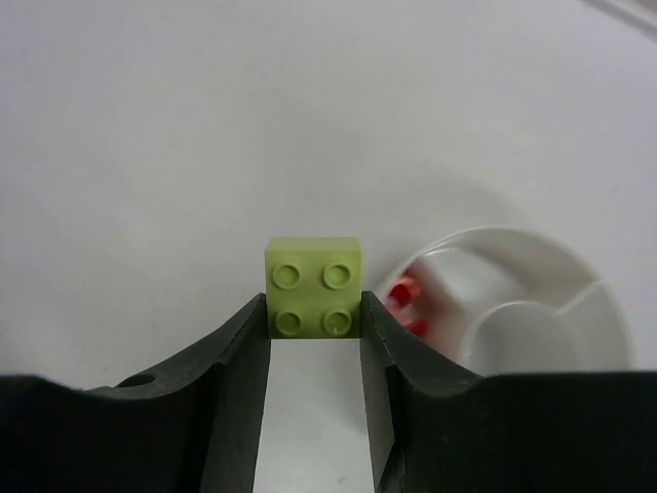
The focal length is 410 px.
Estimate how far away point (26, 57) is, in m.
0.34
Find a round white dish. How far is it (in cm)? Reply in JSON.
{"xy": [516, 239], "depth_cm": 23.8}
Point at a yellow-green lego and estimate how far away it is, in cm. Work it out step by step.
Location: (313, 287)
Edges: (266, 288), (360, 288)
Size in pixels = 360 - 266 = 94 px
Actual size ≈ 3.1 cm
Distance = focal length * actual size / size in pixels = 410 * 3.1 / 94 = 13.5 cm
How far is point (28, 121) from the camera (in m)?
0.33
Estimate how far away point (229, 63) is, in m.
0.34
